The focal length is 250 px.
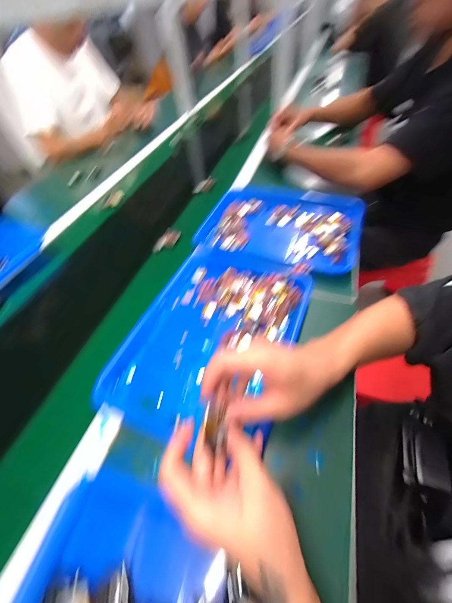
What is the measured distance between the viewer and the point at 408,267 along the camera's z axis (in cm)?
88.8

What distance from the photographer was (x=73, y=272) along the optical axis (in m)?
0.905

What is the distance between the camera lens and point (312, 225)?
22.33 inches

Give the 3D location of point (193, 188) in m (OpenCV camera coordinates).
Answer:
(-0.177, -0.615, 1.363)

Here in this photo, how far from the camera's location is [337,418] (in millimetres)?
332

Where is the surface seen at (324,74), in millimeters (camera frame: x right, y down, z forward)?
(595, -1370, 1515)

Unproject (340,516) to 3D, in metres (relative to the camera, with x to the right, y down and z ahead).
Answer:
(0.130, 0.244, 0.285)

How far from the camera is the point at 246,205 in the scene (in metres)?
0.621

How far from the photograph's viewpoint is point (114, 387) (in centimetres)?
36.6

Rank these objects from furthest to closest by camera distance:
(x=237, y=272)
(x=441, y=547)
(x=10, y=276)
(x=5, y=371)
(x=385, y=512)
(x=5, y=371), (x=10, y=276), (x=237, y=272), (x=385, y=512), (x=441, y=547)

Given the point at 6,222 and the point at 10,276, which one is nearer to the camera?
the point at 10,276

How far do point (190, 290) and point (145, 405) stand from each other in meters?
0.218

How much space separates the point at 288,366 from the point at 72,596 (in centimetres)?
30.5

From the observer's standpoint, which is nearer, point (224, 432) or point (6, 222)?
point (224, 432)

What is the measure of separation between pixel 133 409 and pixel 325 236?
1.610ft

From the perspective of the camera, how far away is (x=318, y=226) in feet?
1.828

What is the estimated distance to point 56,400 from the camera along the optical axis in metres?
0.892

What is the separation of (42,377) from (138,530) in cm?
80.4

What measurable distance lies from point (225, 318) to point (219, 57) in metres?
2.212

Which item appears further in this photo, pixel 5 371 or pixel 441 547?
pixel 5 371

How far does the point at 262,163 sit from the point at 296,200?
0.721 ft

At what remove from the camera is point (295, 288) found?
453mm

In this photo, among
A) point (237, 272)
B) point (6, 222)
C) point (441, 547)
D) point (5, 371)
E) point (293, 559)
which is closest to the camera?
point (293, 559)
